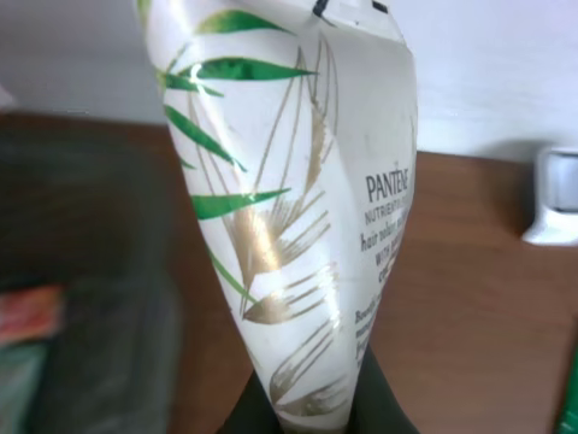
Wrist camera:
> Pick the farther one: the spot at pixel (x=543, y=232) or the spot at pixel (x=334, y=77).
The spot at pixel (x=543, y=232) is further away.
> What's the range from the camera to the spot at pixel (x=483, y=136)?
It's about 56.1cm away.
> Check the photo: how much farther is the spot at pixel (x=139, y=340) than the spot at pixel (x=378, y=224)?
Something like 39.8cm.
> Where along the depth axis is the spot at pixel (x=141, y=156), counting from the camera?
Its depth is about 58.9cm.
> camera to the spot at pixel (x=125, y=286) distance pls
That's 49.7cm.
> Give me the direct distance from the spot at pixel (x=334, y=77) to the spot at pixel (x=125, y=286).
Around 49.4cm, point to point.
